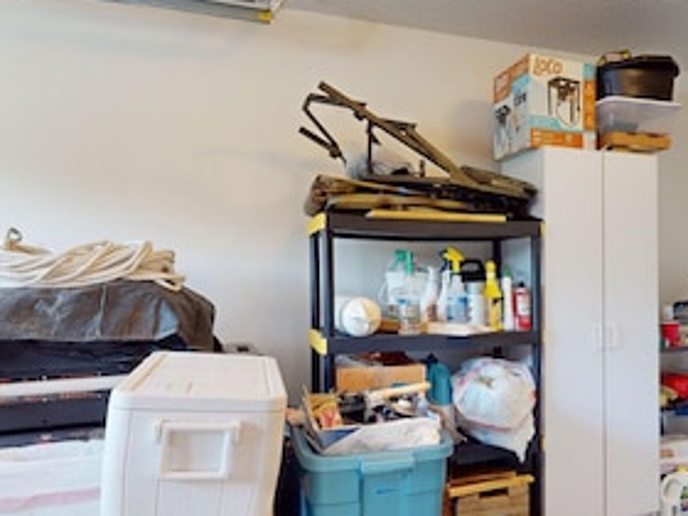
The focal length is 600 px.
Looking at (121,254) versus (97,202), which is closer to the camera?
(121,254)

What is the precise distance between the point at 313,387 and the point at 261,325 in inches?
14.9

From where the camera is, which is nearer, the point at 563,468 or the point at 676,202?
the point at 563,468

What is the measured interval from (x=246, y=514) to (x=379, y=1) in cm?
221

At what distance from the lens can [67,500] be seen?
4.89ft

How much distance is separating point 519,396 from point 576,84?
4.46 ft

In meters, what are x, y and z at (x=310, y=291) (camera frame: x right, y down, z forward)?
(-0.11, 0.15, 2.79)

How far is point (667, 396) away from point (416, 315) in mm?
1429

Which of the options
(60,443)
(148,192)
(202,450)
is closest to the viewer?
(202,450)

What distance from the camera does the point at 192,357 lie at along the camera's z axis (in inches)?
66.0

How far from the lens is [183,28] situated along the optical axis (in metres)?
2.79

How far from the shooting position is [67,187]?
2.69 m

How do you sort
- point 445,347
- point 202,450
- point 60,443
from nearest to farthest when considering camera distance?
point 202,450 < point 60,443 < point 445,347

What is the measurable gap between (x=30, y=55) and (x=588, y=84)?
7.46 feet

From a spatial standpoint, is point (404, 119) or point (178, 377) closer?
point (178, 377)

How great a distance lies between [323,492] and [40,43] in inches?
86.3

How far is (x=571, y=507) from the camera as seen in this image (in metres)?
2.39

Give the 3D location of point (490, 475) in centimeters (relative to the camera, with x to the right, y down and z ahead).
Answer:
(60, 88, 231)

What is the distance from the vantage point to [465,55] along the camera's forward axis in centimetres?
299

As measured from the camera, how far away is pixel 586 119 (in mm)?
2464

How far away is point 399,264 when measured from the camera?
2.52 meters

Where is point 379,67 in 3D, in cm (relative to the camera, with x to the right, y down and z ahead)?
(21, -91, 290)

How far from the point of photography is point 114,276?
75.7 inches
